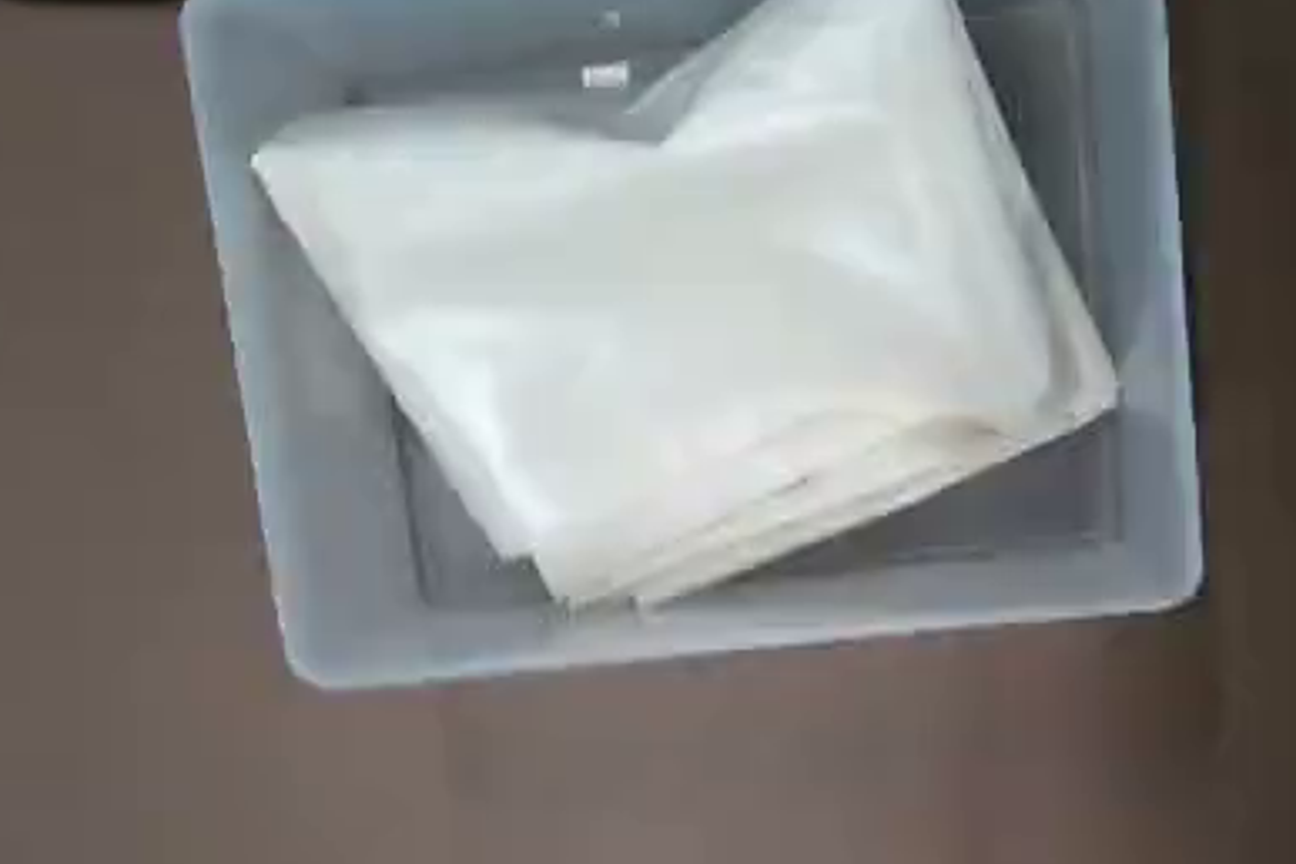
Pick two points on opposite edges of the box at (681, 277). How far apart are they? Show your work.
Actual size ~ 32.4 cm
Edge pixels: (228, 323), (1181, 228)
Size in the image = sqrt((1181 - 228)**2 + (323 - 228)**2) = 958 px
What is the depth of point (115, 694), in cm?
57.4
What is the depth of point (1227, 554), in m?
0.54
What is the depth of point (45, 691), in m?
0.58
